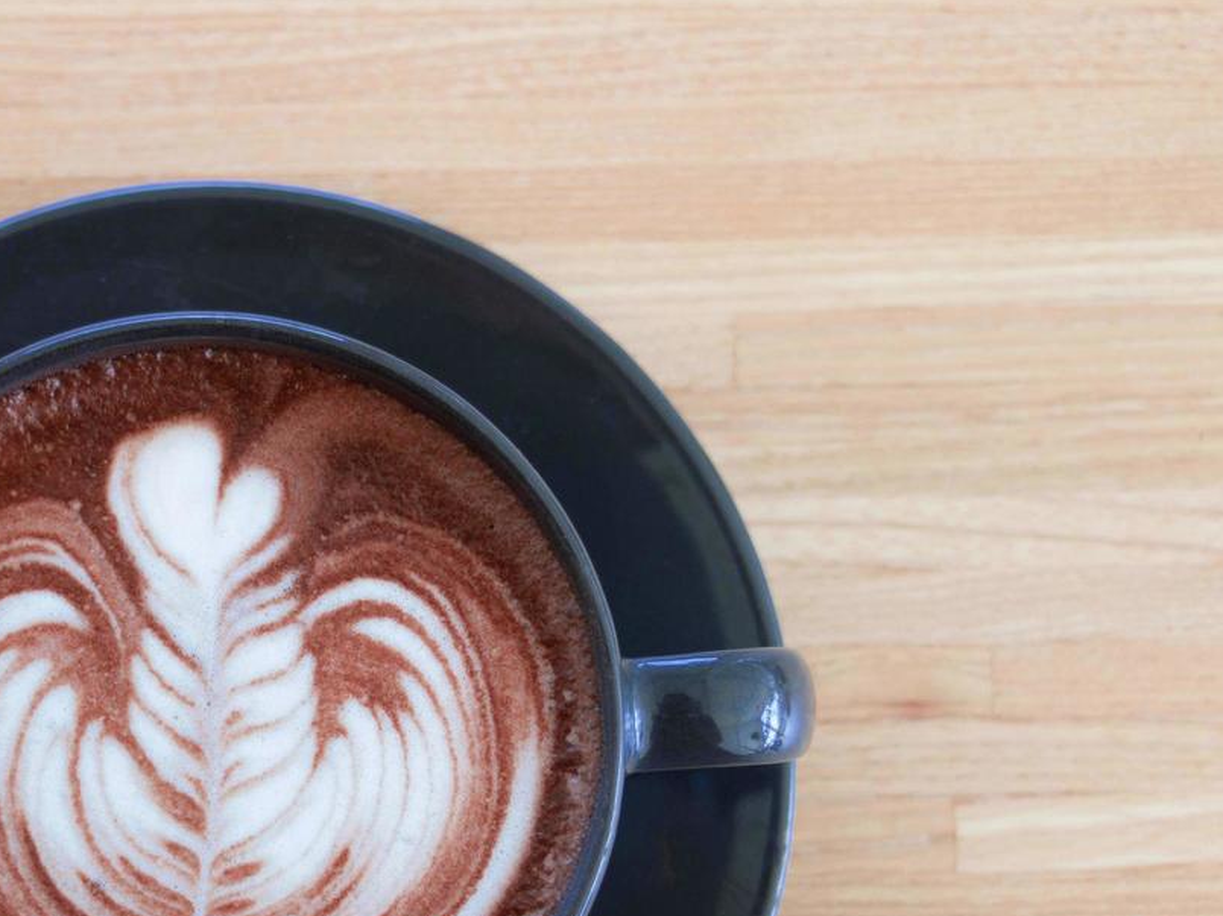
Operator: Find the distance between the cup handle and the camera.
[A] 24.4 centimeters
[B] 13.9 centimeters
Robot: A
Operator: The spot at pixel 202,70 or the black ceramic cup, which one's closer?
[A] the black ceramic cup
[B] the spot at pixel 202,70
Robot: A
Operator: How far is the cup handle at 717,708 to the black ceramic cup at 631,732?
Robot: 1.0 centimeters.
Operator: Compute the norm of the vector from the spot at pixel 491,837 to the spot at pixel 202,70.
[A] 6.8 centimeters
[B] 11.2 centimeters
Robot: B
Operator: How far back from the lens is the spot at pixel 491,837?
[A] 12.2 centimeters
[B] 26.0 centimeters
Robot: B
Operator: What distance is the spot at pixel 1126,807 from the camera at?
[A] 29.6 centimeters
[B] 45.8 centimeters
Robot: A
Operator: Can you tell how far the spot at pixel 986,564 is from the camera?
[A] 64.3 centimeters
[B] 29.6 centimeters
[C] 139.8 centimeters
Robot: B
